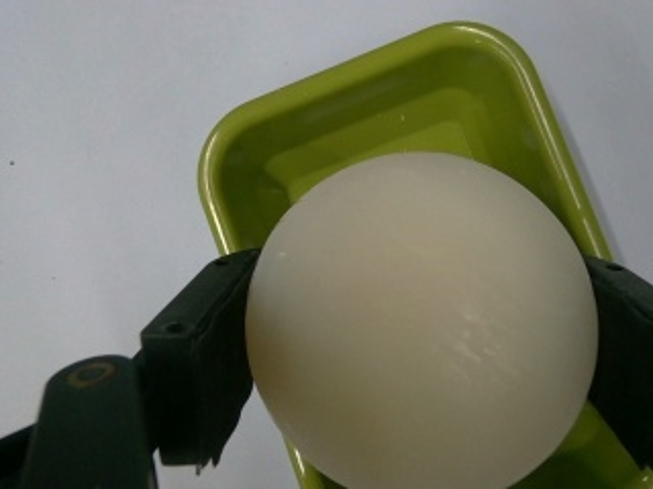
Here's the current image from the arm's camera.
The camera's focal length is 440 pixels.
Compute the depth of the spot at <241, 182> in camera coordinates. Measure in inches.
5.0 in
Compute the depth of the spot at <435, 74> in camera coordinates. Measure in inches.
4.7 in
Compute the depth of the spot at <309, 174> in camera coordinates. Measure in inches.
5.5 in
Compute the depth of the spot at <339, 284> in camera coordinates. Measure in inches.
2.9 in
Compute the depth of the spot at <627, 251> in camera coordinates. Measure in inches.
5.1 in
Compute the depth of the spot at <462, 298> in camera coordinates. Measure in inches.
2.7 in
